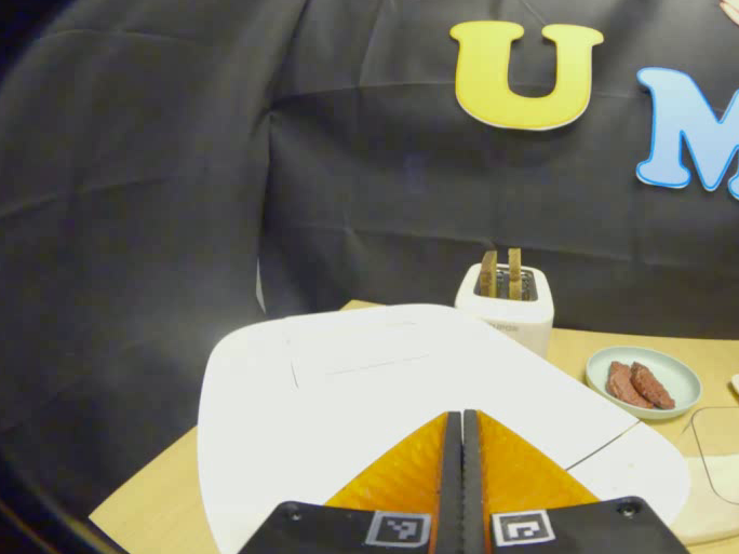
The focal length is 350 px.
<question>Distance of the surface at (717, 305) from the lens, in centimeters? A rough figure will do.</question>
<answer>47 centimetres</answer>
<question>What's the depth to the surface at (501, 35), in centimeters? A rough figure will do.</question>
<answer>56 centimetres</answer>
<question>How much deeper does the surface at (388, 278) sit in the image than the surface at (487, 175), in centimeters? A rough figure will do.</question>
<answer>17 centimetres</answer>
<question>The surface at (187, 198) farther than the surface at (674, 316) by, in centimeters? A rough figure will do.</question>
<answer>18 centimetres</answer>
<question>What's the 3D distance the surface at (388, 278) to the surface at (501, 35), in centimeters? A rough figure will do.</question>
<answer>72 centimetres</answer>
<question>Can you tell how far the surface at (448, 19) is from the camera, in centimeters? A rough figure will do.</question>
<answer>60 centimetres</answer>
